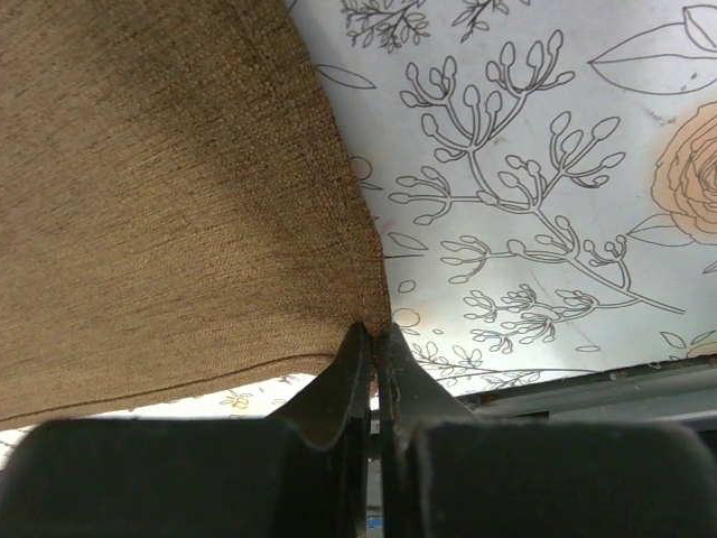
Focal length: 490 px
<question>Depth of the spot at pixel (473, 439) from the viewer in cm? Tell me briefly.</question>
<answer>About 3.2 centimetres.</answer>
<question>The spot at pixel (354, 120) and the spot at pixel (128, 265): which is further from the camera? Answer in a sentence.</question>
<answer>That would be the spot at pixel (128, 265).</answer>
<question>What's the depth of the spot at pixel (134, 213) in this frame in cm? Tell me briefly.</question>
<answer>Roughly 14.8 centimetres from the viewpoint.</answer>
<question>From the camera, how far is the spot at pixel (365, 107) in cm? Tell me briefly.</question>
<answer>About 11.2 centimetres from the camera.</answer>
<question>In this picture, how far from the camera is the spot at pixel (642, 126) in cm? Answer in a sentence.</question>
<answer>I'd say 10.3 centimetres.</answer>
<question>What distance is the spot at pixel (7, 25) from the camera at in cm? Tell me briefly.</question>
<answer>Roughly 11.6 centimetres from the viewpoint.</answer>
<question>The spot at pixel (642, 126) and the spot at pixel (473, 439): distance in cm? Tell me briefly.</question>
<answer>Estimated: 9.9 centimetres.</answer>
